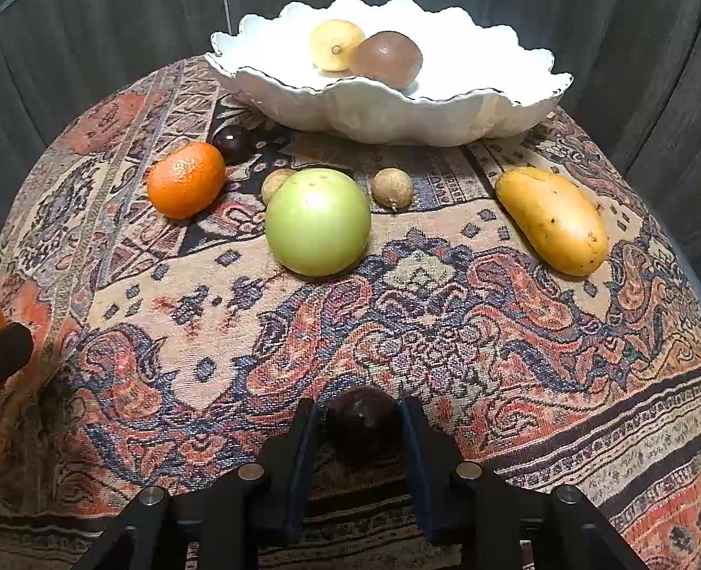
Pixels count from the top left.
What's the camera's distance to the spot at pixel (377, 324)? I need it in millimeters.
It's about 145 millimeters away.
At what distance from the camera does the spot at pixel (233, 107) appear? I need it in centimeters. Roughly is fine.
Roughly 25 centimeters.
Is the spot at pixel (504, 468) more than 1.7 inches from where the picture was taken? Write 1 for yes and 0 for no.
1
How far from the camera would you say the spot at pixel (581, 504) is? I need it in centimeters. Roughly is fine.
Around 5 centimeters.
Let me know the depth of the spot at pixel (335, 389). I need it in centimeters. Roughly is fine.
About 13 centimeters.
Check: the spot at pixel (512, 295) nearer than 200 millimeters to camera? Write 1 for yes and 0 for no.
1
